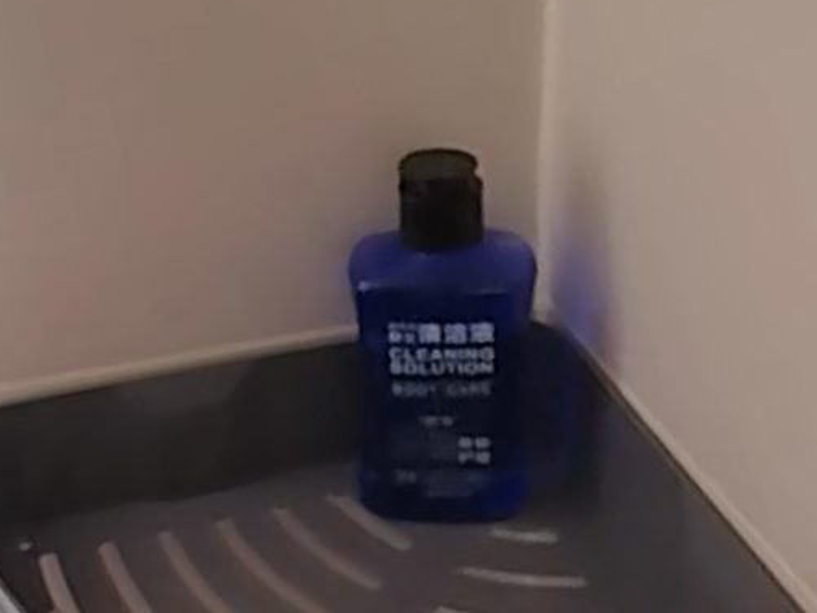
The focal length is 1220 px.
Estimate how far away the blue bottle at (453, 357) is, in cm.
40.2
